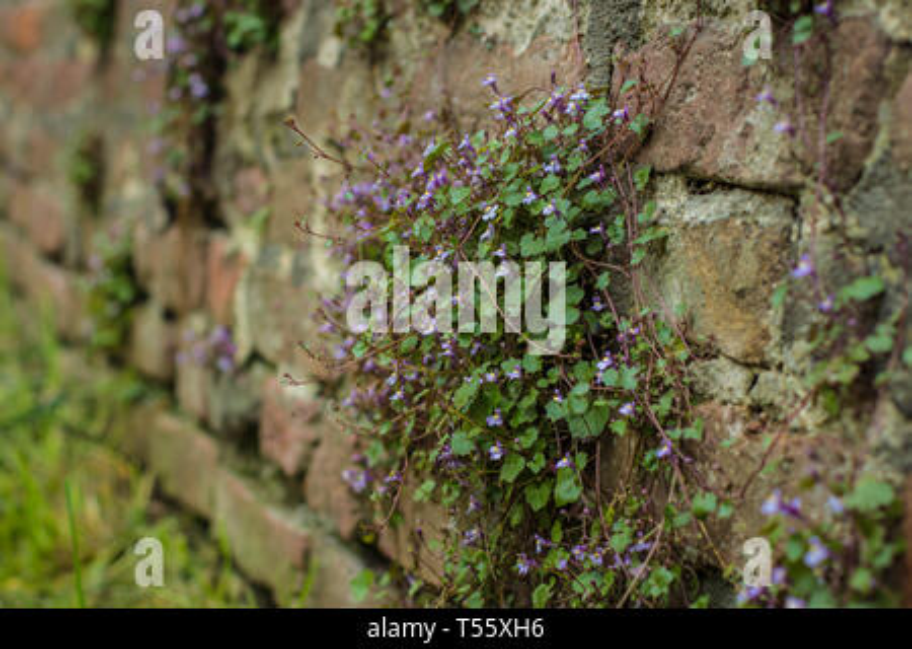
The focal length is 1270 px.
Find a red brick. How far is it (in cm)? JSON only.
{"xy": [286, 426], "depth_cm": 93.0}
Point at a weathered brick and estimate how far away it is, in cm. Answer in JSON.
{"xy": [333, 483], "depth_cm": 88.2}
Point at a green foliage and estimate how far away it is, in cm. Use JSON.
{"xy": [112, 293], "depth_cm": 118.1}
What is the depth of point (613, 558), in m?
0.702
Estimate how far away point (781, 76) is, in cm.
65.3
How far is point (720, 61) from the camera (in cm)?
67.6
